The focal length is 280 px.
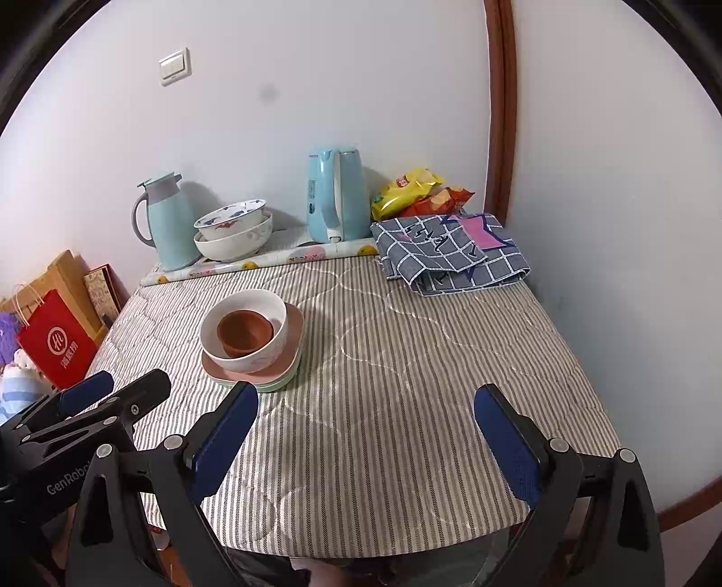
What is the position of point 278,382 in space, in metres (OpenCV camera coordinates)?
(-0.106, 0.089, 0.313)

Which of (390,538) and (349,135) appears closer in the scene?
(390,538)

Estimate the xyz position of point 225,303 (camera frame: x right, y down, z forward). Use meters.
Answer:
(-0.198, -0.006, 0.354)

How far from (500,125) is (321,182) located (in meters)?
0.49

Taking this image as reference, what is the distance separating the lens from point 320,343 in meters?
0.39

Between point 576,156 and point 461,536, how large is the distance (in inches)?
24.41

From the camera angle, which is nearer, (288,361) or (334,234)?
(288,361)

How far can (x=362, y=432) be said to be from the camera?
0.943 feet

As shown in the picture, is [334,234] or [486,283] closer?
[486,283]

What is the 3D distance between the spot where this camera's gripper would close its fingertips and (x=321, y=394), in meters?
0.22

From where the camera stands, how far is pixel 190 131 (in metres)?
0.49

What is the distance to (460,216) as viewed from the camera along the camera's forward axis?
1.737 feet

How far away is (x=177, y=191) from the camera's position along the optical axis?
0.51 metres

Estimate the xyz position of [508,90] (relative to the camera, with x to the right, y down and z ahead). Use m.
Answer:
(0.348, -0.533, 0.460)

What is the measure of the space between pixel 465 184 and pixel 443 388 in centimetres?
59.2

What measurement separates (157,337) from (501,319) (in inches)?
23.94

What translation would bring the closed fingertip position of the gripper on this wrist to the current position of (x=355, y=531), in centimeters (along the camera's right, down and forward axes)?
(-1.2, 17.9, 7.5)

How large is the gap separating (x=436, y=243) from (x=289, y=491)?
0.46 meters

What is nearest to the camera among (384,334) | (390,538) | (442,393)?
(390,538)

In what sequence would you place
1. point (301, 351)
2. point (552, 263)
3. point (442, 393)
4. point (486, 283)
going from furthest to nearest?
point (552, 263), point (486, 283), point (301, 351), point (442, 393)

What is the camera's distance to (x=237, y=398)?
0.10 meters

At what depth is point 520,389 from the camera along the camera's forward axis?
30.6 centimetres

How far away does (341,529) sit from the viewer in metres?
0.21

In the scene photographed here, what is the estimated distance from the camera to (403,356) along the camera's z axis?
1.191 ft

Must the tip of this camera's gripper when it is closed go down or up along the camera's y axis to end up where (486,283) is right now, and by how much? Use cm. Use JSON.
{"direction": "up", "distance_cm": 7.9}

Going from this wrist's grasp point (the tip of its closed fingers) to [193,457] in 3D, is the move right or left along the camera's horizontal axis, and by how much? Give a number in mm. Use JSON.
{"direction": "left", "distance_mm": 53}

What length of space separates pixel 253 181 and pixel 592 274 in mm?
787
